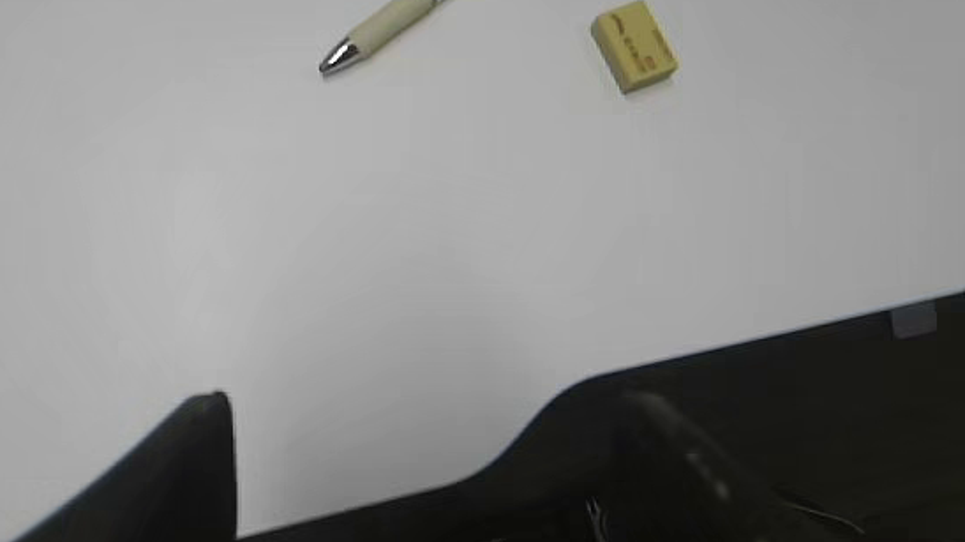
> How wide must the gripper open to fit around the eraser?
roughly 24 mm
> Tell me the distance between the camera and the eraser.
roughly 341 mm
